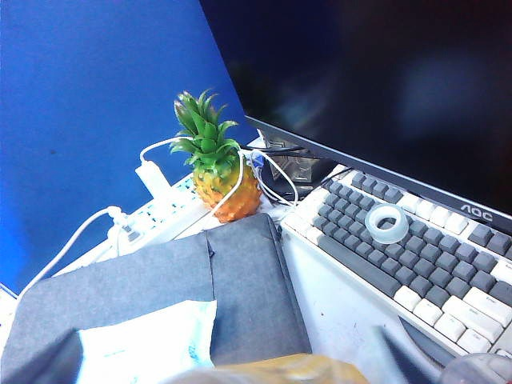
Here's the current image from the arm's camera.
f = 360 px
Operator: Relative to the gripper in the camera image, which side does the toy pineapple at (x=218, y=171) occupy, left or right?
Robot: left
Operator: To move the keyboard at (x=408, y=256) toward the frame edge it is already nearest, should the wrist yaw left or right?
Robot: left
